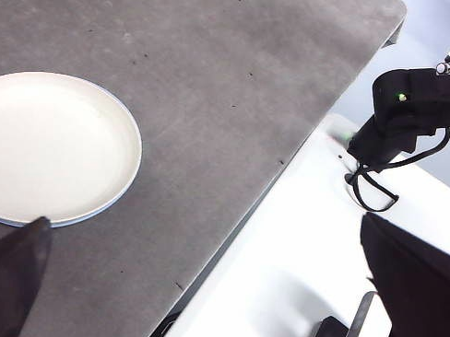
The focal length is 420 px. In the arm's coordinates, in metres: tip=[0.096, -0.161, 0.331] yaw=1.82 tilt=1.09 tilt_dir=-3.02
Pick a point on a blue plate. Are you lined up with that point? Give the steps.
Blue plate: at (119, 193)
Where the gripper would land, going straight down: below the image
Gap right in the image ≈ -0.028 m
Gap up in the image ≈ 0.183 m
Image right, in the arm's axes = (cos(yaw), sin(yaw)) = (cos(1.82), sin(1.82)) = (-0.247, 0.969)
Image up, in the arm's axes = (-sin(yaw), cos(yaw)) = (-0.969, -0.247)
Move = gap right × image right + gap up × image up = -0.028 × (-0.247, 0.969) + 0.183 × (-0.969, -0.247) = (-0.170, -0.072) m
Target = tip + move = (0.096, -0.161) + (-0.170, -0.072) = (-0.074, -0.233) m
Distance to move = √((-0.170)² + (-0.072)²) = 0.185 m
Lined up (within 0.02 m)? 0.185 ≥ 0.02, so no
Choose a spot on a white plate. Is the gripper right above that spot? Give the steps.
White plate: at (36, 146)
Where the gripper would land, going straight down: below the image
Gap right in the image ≈ -0.125 m
Gap up in the image ≈ 0.233 m
Image right, in the arm's axes = (cos(yaw), sin(yaw)) = (cos(1.82), sin(1.82)) = (-0.247, 0.969)
Image up, in the arm's axes = (-sin(yaw), cos(yaw)) = (-0.969, -0.247)
Move = gap right × image right + gap up × image up = -0.125 × (-0.247, 0.969) + 0.233 × (-0.969, -0.247) = (-0.195, -0.179) m
Target = tip + move = (0.096, -0.161) + (-0.195, -0.179) = (-0.099, -0.340) m
Distance to move = √((-0.195)² + (-0.179)²) = 0.265 m
Lined up (within 0.02 m)? 0.265 ≥ 0.02, so no
